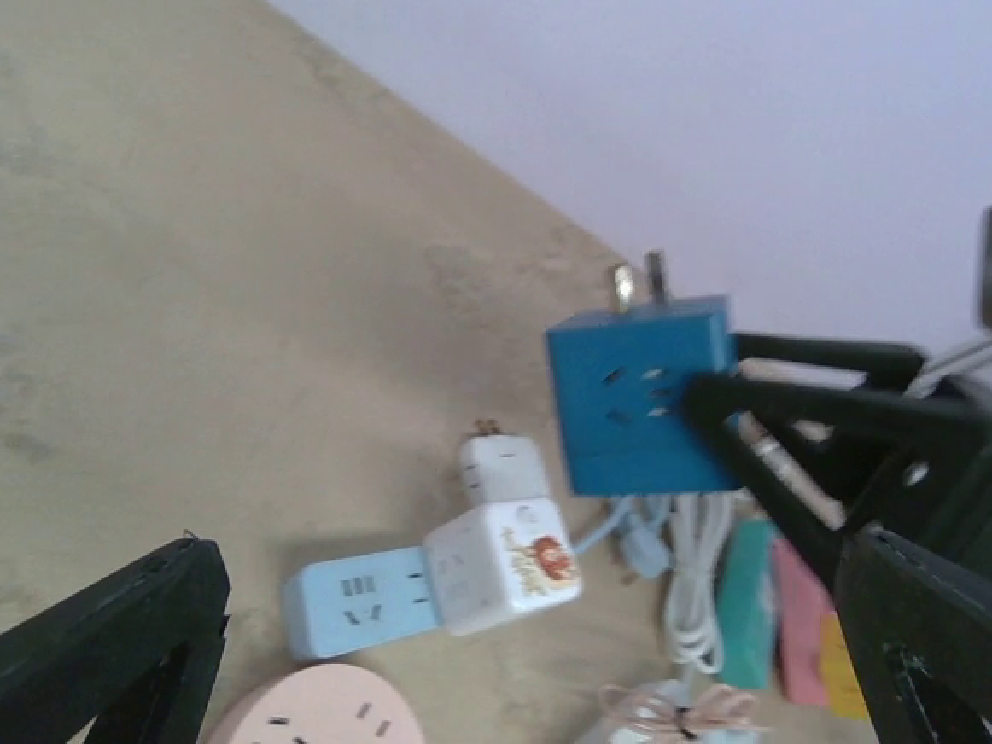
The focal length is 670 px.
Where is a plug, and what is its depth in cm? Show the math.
Location: (345, 606)
Endpoints: (285, 619), (429, 587)
Size in the image = √((429 − 285)² + (619 − 587)²) = 148 px
True size ≈ 7.4 cm
Distance from the camera = focal length × true size ÷ size in the image = 670 × 7.4 ÷ 148 = 33.5 cm
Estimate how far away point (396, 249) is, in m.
0.518
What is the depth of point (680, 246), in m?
0.764
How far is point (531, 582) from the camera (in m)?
0.331
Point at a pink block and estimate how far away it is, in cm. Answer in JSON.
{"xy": [805, 599], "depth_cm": 57.2}
